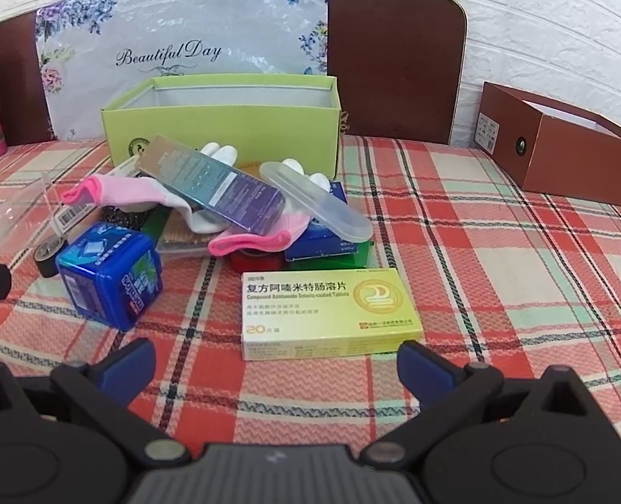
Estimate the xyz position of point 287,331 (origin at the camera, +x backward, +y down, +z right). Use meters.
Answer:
(-0.230, 0.049, -0.014)

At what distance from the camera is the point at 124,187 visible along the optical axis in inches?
9.20

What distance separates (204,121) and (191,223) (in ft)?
0.515

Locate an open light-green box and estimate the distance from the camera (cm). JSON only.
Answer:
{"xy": [223, 129], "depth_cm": 38.2}

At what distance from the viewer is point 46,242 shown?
0.285 m

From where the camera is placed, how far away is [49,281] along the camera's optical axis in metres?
0.269

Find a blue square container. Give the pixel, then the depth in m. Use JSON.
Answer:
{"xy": [111, 274], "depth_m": 0.212}

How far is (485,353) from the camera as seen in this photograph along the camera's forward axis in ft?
0.809

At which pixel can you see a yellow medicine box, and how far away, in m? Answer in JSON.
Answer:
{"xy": [329, 312], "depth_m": 0.246}

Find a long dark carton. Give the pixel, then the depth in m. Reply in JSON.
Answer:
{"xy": [213, 187], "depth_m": 0.284}

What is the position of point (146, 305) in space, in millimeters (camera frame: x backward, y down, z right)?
(-251, 39, -117)

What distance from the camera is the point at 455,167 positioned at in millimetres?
475

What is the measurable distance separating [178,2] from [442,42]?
0.392 metres

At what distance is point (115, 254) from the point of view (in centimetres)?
22.4

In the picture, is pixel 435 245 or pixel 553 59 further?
pixel 553 59

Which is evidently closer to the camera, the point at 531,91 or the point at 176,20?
the point at 176,20

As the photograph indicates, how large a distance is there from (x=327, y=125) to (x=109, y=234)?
0.244 m

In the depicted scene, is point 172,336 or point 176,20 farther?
point 176,20

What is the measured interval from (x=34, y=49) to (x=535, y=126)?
772mm

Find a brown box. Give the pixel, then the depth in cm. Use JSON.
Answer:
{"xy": [567, 149], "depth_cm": 40.0}

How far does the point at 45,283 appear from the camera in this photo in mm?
267

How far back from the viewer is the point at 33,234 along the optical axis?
0.315 meters
